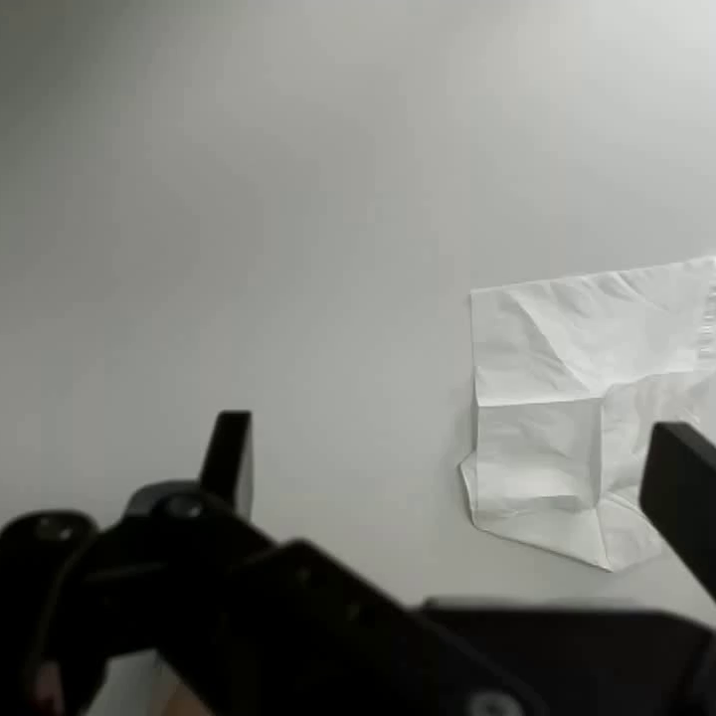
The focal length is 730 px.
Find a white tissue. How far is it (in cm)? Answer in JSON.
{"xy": [605, 346], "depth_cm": 58.9}
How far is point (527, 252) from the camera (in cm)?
56.4
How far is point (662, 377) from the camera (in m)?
0.60
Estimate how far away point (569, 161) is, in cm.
54.4
